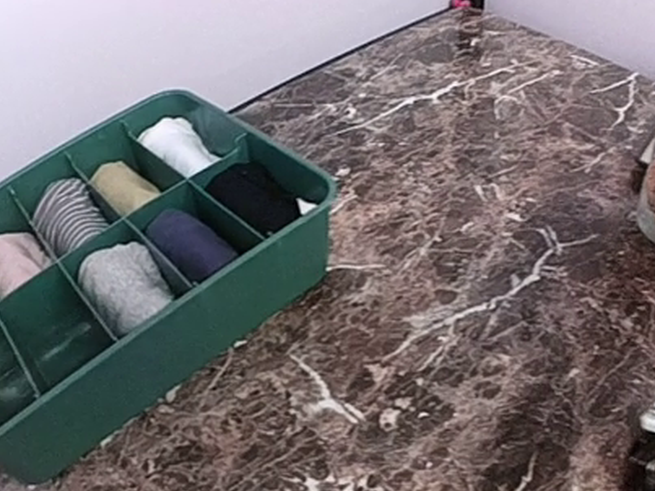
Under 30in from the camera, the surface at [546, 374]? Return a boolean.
True
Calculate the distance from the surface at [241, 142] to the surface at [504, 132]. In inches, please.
11.3
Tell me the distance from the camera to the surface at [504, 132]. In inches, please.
22.3
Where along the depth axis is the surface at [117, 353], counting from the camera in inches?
11.8
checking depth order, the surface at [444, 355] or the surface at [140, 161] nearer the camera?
surface at [444, 355]
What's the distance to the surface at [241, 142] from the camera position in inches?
17.4
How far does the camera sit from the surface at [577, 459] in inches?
12.4
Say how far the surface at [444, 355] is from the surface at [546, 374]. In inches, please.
2.9
